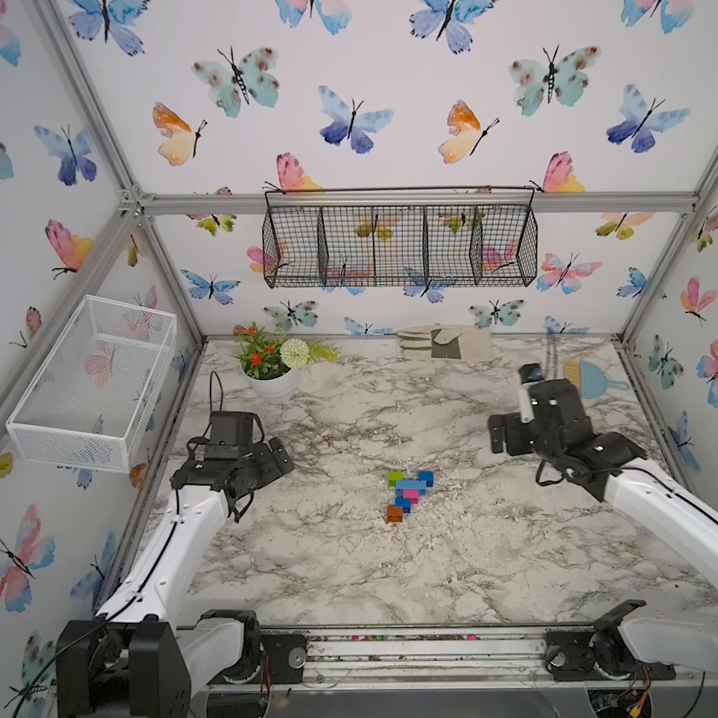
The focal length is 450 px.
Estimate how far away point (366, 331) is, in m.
1.27
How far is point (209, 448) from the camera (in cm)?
64.5
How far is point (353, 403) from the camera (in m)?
1.11
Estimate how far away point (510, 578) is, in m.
0.84
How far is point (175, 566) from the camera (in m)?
0.47
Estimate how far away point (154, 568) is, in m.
0.46
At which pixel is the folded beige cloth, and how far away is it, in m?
(454, 342), 1.222 m
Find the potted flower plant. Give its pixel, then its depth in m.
(270, 363), 0.979 m
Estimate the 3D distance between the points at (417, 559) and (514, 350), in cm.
61.5
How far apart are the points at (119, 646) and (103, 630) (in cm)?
2.5
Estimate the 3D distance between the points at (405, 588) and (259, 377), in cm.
51.9
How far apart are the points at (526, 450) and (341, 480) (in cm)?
40.9
